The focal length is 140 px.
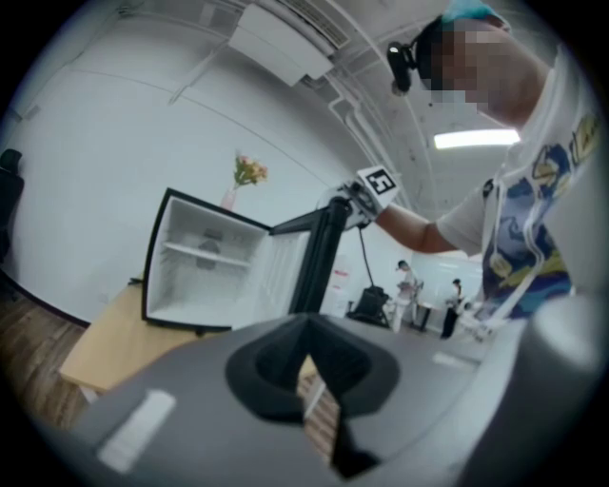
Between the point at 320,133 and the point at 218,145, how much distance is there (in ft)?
4.329

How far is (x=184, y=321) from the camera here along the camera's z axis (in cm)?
38.4

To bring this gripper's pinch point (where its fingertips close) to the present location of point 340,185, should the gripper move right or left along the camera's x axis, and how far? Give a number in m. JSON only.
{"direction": "right", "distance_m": 0.065}

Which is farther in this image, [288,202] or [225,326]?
[288,202]

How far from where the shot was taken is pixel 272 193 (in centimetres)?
133.8

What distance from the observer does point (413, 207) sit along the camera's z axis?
11.080ft

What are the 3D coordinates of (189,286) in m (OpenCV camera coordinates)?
(-0.535, 0.199, 0.539)

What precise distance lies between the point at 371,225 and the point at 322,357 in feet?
9.411

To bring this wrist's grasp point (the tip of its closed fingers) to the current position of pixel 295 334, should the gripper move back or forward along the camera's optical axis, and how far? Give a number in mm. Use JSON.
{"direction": "back", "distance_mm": 22}

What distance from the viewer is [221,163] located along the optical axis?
1.001 metres

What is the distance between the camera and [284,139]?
1332 mm

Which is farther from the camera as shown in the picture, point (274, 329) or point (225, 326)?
point (225, 326)

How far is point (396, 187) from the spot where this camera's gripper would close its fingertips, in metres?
0.283

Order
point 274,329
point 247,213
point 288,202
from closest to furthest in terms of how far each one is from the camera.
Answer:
point 274,329 < point 247,213 < point 288,202

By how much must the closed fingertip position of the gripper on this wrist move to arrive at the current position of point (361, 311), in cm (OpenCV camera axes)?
(102.0, 123.0, 235.1)

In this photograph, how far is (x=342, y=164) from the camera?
197.1 centimetres

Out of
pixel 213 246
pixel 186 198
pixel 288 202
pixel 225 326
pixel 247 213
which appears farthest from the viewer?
pixel 288 202

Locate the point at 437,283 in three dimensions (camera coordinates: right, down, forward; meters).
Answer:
(4.002, 1.241, 3.411)

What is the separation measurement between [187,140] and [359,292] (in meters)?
3.174

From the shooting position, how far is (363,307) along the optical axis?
247.0 cm

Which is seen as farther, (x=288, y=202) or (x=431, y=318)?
(x=431, y=318)

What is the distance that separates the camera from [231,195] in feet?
1.963

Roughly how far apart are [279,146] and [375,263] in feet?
9.155

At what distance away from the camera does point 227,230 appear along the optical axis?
0.639m

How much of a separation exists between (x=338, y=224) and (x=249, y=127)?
1514 millimetres

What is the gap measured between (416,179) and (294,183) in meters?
3.261

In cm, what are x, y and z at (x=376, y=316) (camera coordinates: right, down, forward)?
(124.6, 130.1, 225.5)
